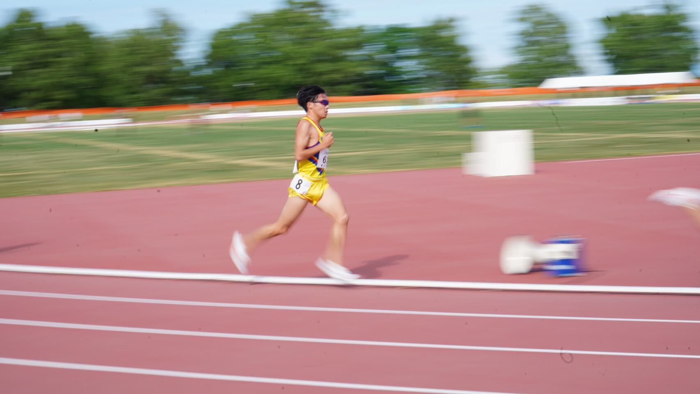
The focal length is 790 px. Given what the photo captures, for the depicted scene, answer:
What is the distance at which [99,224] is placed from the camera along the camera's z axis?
1255 cm

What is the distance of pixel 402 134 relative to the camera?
1396 inches

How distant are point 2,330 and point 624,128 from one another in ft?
102

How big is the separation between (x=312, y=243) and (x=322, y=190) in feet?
9.99

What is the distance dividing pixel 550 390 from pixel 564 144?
2289cm

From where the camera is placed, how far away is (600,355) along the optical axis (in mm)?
5641

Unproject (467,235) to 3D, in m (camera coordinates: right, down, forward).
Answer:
(1.59, 0.52, 10.66)

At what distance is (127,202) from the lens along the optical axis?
1512cm

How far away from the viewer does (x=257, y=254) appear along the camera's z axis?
9828mm

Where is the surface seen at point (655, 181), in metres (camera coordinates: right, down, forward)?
(6.17, -0.31, 15.97)

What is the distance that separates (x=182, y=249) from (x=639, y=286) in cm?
567

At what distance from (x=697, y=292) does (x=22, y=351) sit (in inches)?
232

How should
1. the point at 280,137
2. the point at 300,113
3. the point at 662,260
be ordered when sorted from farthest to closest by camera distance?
the point at 300,113, the point at 280,137, the point at 662,260

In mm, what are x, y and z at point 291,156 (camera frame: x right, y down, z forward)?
(-1889, -1302, 25688)

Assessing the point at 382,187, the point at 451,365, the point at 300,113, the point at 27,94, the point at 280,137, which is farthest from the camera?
the point at 27,94

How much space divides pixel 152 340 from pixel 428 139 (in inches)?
1050

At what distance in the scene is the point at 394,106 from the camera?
59406 mm

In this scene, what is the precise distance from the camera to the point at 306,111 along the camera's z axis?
7.62 m

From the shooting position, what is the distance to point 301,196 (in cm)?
761

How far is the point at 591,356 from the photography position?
562cm

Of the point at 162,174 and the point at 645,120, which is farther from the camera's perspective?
the point at 645,120

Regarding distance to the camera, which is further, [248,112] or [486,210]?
[248,112]

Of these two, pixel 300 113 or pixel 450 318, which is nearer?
pixel 450 318
